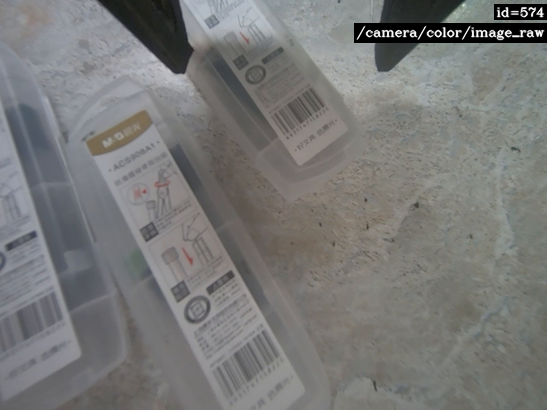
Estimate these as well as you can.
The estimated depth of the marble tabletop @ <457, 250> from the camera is 0.098 m.
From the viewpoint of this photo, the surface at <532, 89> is 0.109 m away.
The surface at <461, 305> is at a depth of 0.095 m.
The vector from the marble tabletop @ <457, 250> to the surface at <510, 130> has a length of 0.064 m.
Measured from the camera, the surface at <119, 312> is 0.085 m away.
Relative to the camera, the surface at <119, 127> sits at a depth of 0.087 m.
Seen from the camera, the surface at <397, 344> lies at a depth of 0.093 m.
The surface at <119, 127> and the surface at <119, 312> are 0.063 m apart.
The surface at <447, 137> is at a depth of 0.105 m.
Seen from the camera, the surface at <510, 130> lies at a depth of 0.106 m.
